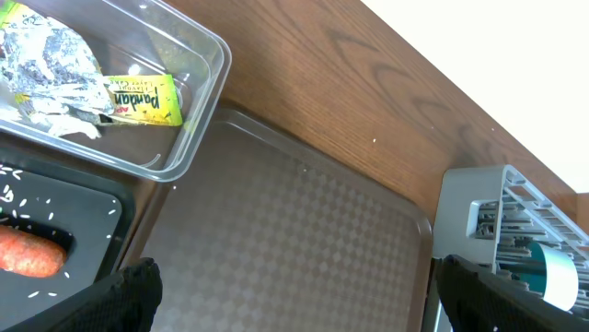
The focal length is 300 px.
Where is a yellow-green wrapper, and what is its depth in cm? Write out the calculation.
Pixel: (143, 97)
Endpoints: (114, 102), (178, 100)
Apparent size = √((178 − 114)² + (102 − 100)²) = 64 px
Actual size ≈ 6.0 cm
Distance = focal length × actual size ÷ apparent size = 300 × 6.0 ÷ 64 = 28.1 cm
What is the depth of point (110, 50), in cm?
29.5
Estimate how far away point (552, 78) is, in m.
0.530
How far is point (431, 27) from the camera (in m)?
0.504
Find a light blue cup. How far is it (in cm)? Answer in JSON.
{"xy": [552, 271], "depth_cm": 47.2}
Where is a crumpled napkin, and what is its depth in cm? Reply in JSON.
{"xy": [46, 55], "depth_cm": 23.6}
